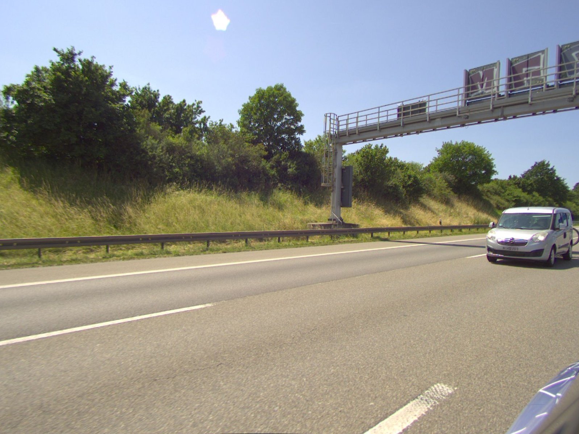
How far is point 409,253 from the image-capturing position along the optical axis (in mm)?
14231

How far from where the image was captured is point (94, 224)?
15.4m

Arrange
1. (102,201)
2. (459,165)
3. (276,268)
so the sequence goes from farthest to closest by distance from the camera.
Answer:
(459,165), (102,201), (276,268)

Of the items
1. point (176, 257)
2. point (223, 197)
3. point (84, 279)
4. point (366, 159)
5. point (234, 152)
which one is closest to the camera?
point (84, 279)

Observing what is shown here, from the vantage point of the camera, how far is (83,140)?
19212 millimetres

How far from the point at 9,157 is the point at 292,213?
53.9 ft

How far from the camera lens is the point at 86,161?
67.5ft

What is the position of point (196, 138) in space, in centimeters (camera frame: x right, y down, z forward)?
(-671, -541, 2528)

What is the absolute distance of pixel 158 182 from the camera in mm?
21212

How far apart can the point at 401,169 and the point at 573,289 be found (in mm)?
34843

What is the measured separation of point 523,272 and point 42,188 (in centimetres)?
1903

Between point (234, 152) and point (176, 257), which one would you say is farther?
point (234, 152)

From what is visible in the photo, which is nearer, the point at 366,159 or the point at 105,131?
the point at 105,131

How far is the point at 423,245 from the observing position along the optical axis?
18.6 m

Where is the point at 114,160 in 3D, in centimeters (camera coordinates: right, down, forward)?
(-994, -308, 1966)

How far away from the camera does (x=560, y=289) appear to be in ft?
25.4

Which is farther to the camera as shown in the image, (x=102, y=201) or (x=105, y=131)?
(x=105, y=131)

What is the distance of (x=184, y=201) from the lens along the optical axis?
19541mm

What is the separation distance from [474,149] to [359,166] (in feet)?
89.0

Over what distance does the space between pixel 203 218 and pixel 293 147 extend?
1548 centimetres

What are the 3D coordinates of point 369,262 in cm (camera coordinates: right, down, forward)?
(249, 137, 1153)

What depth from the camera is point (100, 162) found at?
2008cm

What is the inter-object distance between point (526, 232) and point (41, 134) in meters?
21.7
